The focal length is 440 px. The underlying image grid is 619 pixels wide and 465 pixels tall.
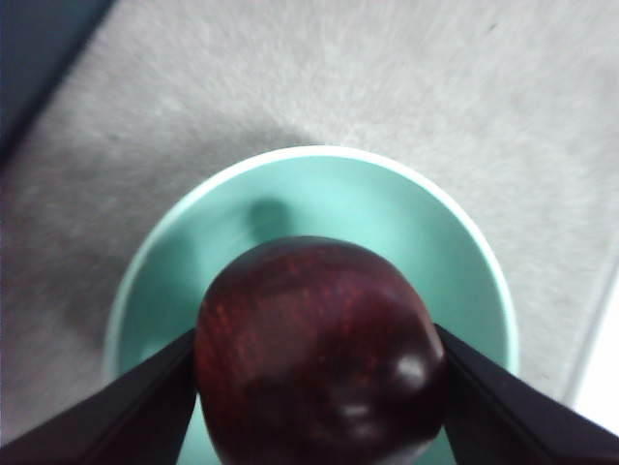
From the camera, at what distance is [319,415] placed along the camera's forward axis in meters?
0.090

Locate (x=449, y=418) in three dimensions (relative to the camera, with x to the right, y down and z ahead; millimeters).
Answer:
(31, 44, 105)

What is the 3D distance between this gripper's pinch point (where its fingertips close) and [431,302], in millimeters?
56

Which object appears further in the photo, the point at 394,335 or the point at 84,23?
the point at 84,23

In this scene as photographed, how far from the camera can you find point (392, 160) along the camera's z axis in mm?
198

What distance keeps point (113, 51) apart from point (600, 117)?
230mm

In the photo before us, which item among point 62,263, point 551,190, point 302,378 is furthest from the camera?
point 551,190

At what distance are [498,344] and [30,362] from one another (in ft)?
0.548

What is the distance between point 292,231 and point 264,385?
91 mm

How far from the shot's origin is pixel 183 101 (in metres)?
0.183

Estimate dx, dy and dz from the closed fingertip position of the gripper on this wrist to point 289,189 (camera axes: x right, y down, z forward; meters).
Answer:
(-0.011, -0.045, 0.034)

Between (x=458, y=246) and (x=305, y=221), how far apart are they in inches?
2.30

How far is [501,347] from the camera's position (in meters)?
0.142

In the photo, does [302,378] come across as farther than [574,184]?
No

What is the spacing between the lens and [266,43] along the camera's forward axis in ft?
0.630

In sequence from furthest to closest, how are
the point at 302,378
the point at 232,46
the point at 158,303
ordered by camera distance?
1. the point at 232,46
2. the point at 158,303
3. the point at 302,378

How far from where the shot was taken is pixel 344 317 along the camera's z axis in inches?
3.79

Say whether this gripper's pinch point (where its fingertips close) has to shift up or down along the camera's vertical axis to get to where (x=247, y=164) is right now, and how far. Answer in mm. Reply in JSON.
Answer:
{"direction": "up", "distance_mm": 52}

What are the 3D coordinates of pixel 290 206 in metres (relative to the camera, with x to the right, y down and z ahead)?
(-0.010, -0.010, 0.165)

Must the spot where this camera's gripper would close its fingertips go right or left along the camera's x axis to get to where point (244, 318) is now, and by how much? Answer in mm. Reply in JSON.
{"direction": "left", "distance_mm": 17}

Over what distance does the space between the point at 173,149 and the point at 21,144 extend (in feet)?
0.183

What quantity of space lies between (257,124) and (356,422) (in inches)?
5.27

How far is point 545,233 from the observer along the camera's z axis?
211 millimetres

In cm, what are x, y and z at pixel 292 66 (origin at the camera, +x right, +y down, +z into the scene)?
(-1.1, -7.3, 19.3)

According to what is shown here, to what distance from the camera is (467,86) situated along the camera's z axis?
209mm

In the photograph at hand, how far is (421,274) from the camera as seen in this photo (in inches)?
6.40
